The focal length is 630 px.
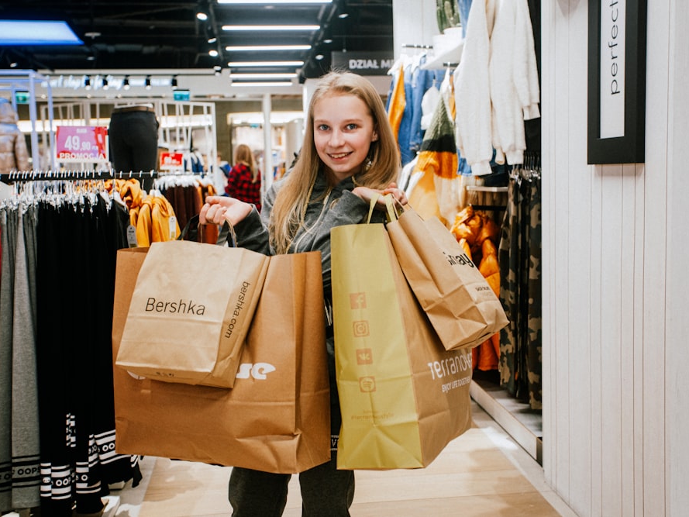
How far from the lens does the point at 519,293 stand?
315cm

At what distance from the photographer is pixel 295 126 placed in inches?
558

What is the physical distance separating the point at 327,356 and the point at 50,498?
1344 mm

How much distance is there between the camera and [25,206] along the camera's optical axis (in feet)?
7.19

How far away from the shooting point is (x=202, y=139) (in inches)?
607

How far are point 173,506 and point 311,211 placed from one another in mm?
1577

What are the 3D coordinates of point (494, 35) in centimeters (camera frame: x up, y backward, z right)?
(106, -301, 72)

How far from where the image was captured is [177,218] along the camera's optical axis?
175 inches

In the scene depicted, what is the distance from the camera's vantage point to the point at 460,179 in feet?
12.8

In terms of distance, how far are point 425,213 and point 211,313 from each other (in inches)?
102

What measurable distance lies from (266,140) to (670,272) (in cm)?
1313

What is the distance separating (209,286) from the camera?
1278 millimetres

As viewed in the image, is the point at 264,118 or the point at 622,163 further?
the point at 264,118

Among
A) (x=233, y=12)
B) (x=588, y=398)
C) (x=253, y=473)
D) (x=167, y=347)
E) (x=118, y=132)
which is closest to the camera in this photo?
(x=167, y=347)

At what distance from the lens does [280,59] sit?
12.3m

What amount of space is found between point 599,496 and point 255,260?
1626 millimetres

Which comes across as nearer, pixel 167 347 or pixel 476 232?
pixel 167 347

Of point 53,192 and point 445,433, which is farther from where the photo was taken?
point 53,192

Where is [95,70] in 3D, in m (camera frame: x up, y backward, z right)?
(3.93, -13.24, -5.19)

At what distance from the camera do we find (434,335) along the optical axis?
1322mm

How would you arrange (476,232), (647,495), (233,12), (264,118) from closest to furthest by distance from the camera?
1. (647,495)
2. (476,232)
3. (233,12)
4. (264,118)

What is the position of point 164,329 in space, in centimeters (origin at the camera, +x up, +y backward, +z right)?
(-14, -127, -36)

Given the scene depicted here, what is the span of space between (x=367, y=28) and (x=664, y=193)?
11353 millimetres
